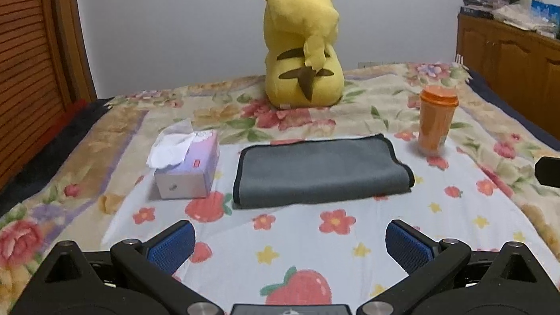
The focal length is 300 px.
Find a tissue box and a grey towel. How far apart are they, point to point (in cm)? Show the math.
Tissue box: pixel (186, 163), depth ≈ 47.3 cm
Grey towel: pixel (322, 171), depth ≈ 51.7 cm
Difference across the image ≈ 22.8 cm
Depth difference = 51.7 − 47.3 = 4.4 cm
Straight-line distance = √(difference across the image² + depth difference²) = √(22.8² + 4.4²) = 23.2 cm
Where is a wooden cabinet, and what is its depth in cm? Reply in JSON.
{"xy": [537, 78], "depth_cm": 108.6}
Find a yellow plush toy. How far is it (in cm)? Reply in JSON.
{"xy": [304, 54], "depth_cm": 75.7}
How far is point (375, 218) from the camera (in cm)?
42.8
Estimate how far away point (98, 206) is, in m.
0.474
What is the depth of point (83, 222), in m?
0.423
